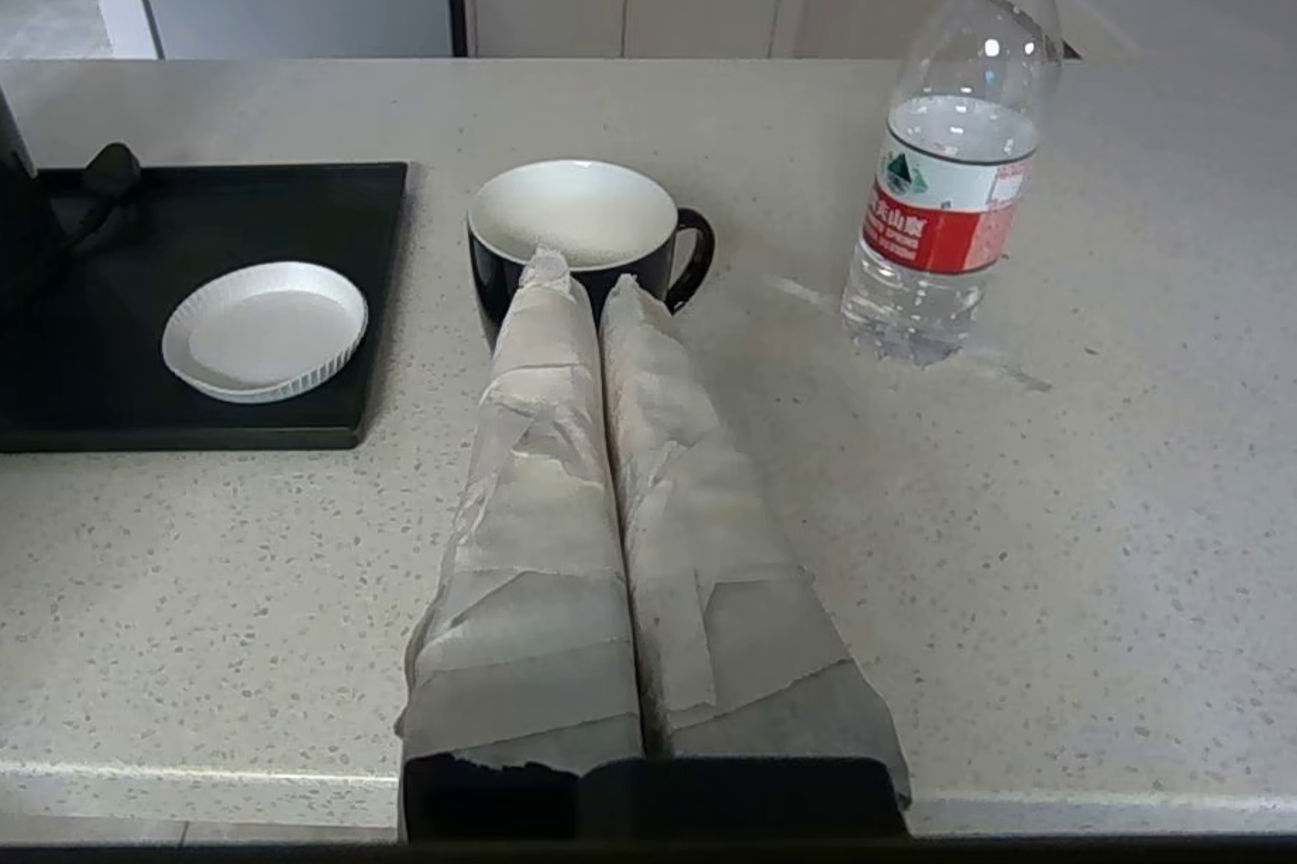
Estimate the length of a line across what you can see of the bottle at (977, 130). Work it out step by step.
Physical span ≈ 5.8 cm
Edge pixels: (891, 104), (1035, 148)
Apparent span = √((1035 - 891)² + (148 - 104)²) = 151 px
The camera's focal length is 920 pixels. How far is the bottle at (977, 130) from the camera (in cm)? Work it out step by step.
Distance = focal length · physical span / apparent span = 920 · 5.8 / 151 = 35.3 cm
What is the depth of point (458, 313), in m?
0.48
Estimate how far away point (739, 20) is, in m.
1.81
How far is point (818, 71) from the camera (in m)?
0.69
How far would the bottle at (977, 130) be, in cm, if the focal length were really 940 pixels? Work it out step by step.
Distance = focal length · physical span / apparent span = 940 · 5.8 / 151 = 36.1 cm
